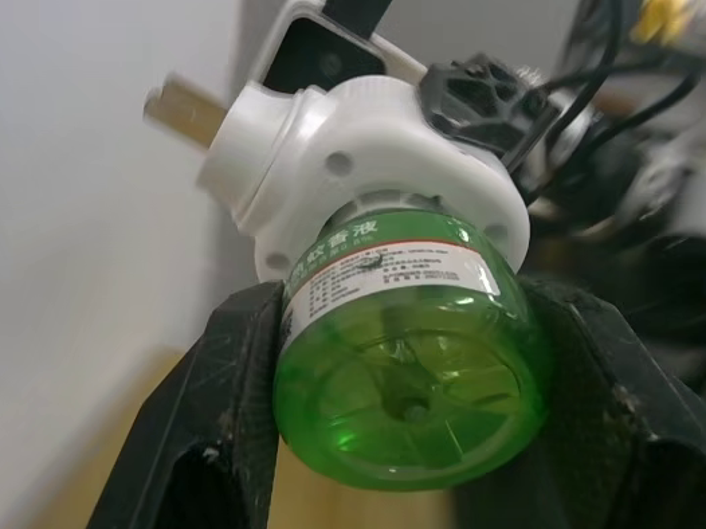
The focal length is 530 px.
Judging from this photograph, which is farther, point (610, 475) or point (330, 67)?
point (330, 67)

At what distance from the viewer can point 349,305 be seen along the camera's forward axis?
0.072 m

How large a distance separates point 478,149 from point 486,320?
5.5 centimetres

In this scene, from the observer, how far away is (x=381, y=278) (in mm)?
74

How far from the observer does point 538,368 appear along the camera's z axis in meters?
0.076

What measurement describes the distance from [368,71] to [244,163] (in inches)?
3.78

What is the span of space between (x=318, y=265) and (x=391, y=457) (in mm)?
32

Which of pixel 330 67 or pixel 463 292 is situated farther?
pixel 330 67

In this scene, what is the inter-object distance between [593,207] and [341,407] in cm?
25.7

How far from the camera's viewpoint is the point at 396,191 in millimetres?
108

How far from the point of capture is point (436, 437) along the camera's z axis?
0.272ft

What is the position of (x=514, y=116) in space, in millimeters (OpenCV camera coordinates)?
(38, -35, 125)

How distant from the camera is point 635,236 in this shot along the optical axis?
0.944 ft

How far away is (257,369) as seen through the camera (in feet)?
0.239

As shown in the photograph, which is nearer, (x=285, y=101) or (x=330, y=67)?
(x=285, y=101)

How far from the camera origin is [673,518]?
6.1 centimetres

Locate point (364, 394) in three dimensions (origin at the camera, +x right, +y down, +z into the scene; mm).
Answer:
(2, 19, 77)

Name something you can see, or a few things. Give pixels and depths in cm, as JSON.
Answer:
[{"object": "green liquid bottle", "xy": [408, 373], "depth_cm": 7.6}]
